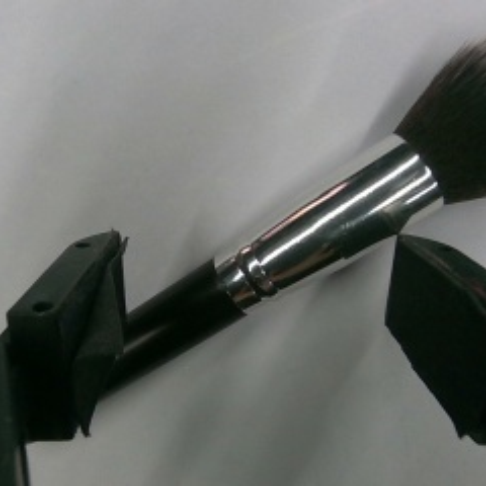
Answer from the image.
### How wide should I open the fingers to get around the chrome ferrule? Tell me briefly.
Roughly 16 mm.

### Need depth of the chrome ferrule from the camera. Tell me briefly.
About 97 mm.

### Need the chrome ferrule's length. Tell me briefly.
Probably 52 mm.

